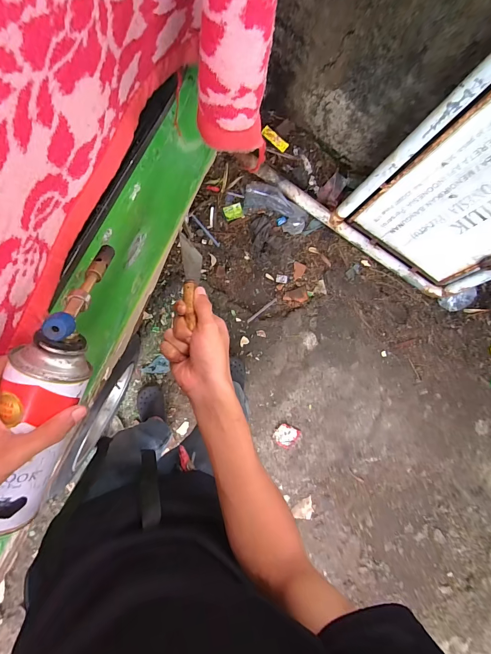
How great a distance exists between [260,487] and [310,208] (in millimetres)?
1223

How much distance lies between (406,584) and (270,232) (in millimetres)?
1709

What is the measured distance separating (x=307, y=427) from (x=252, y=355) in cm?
39.7

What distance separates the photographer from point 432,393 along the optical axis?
58.82 inches

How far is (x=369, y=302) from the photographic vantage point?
4.734 ft

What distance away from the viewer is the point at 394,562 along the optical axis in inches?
58.27

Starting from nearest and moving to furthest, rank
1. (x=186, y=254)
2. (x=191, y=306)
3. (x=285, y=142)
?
(x=191, y=306), (x=186, y=254), (x=285, y=142)

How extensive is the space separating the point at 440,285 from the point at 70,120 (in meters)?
1.54

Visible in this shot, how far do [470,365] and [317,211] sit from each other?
3.403 feet

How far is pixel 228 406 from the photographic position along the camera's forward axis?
14.25 inches

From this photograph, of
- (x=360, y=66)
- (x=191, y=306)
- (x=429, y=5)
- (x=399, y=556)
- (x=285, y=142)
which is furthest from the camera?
(x=399, y=556)

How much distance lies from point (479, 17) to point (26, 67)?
1.13 meters

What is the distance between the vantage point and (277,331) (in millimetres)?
1355

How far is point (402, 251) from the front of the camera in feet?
4.52

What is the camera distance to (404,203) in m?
1.21

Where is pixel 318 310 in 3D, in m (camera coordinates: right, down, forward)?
(0.315, -0.070, 1.391)

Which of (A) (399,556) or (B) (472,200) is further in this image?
(A) (399,556)

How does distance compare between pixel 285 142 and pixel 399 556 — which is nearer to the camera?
pixel 285 142

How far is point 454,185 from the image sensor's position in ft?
3.60

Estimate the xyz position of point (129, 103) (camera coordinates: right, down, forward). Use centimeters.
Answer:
(-11.6, -22.3, 32.0)

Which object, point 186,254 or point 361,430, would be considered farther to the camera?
point 361,430

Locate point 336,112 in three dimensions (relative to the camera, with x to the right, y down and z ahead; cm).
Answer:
(34.3, -81.3, 121.7)

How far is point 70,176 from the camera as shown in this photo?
29.0 cm
